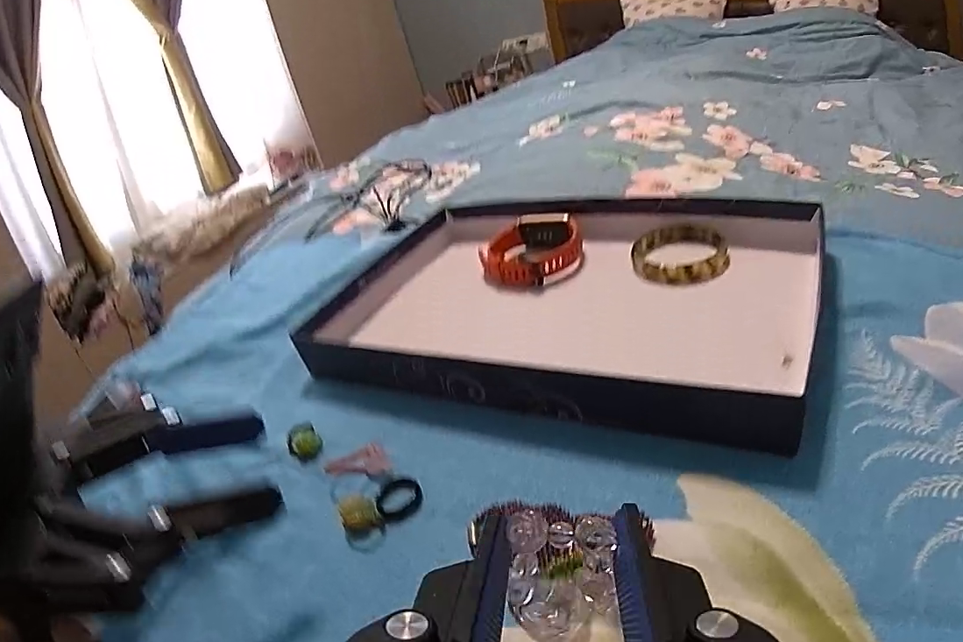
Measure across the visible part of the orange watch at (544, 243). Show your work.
Actual size ≈ 7.3 cm
Edge pixels: (485, 275), (578, 226)
Size in the image = √((578 - 485)² + (275 - 226)²) = 105 px
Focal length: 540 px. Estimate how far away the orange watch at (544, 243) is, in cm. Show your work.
Distance from the camera = focal length × actual size / size in the image = 540 × 7.3 / 105 = 37.5 cm
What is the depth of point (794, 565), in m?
0.164
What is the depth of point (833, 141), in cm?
73.4
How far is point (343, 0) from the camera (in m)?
2.053
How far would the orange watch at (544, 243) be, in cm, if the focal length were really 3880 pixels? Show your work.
Distance from the camera = focal length × actual size / size in the image = 3880 × 7.3 / 105 = 269.8 cm
